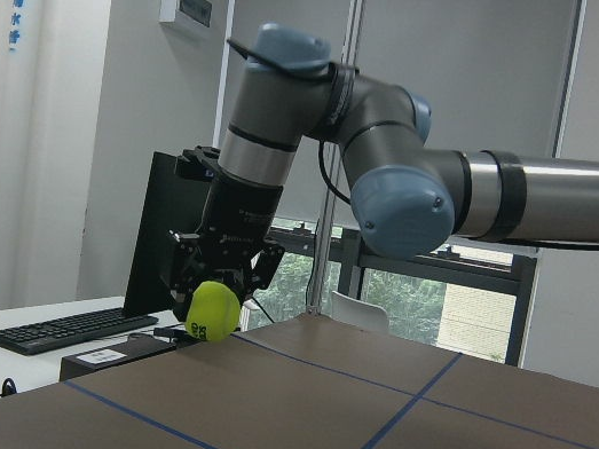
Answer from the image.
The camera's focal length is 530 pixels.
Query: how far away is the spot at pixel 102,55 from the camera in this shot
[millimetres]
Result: 2137 millimetres
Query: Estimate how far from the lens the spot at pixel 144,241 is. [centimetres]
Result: 97.9 centimetres
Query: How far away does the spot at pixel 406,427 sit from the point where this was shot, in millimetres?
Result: 750 millimetres
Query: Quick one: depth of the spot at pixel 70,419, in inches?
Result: 24.0 inches
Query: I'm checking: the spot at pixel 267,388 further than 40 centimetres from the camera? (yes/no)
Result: yes
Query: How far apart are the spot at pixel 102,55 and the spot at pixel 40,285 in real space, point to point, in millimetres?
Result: 1007 millimetres
